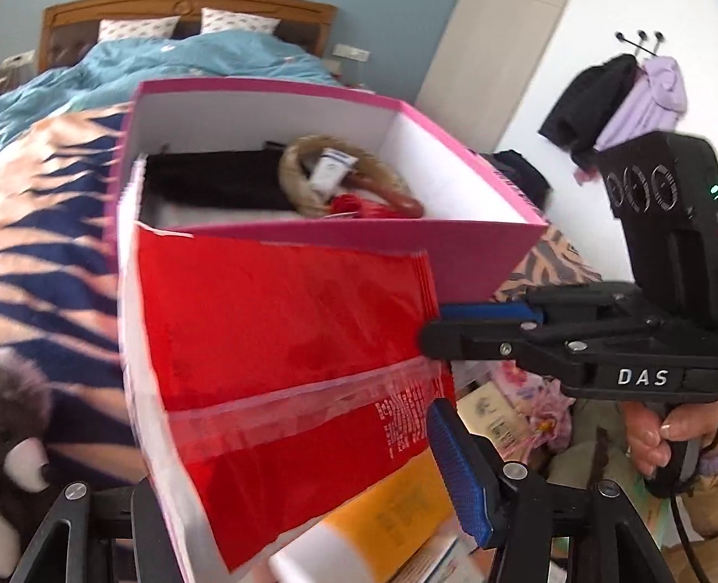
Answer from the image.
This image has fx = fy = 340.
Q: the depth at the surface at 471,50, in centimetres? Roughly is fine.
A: It's roughly 176 centimetres from the lens.
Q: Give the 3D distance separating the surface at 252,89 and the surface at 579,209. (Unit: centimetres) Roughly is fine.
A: Straight line: 164 centimetres.
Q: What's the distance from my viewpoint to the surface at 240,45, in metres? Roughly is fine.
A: I'd say 1.24 metres.
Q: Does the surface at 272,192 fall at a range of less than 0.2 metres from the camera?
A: no
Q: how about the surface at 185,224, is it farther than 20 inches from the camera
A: no
